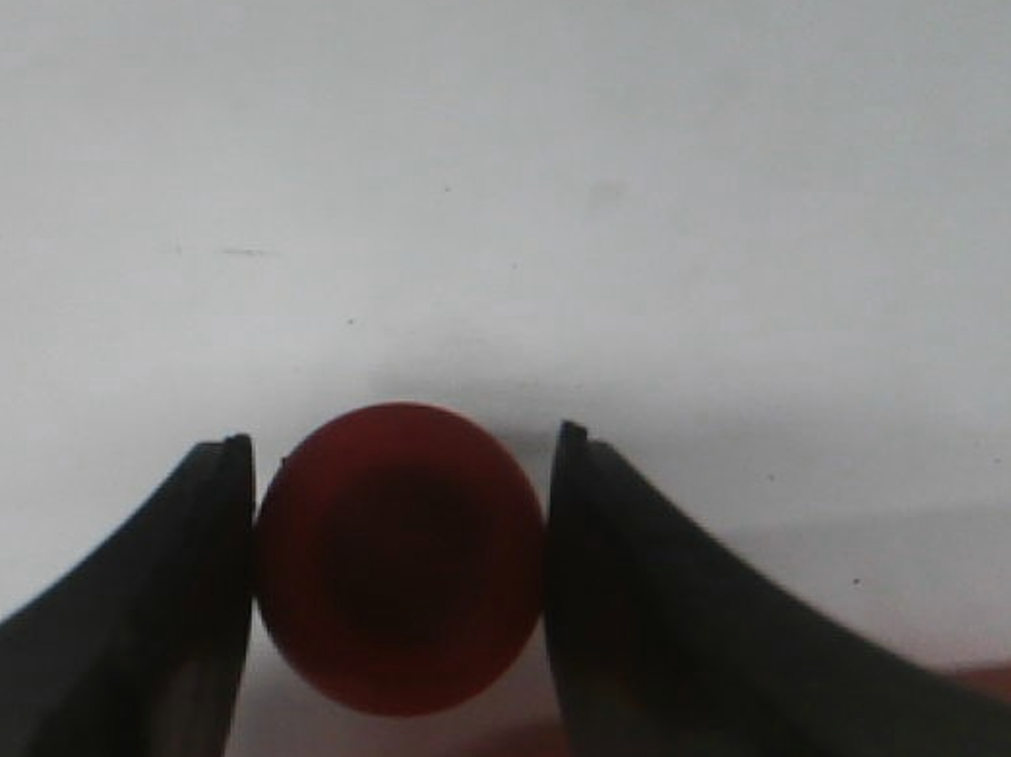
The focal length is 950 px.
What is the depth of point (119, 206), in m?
0.21
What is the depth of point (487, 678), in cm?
11.4
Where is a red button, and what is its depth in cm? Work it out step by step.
Pixel: (401, 533)
Opposite edges: (399, 403), (399, 713)
Size in the image = 713 - 403 = 310 px
Actual size ~ 3.7 cm
Depth = focal length * actual size / size in the image = 950 * 3.7 / 310 = 11.3 cm
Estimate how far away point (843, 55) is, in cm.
22.6
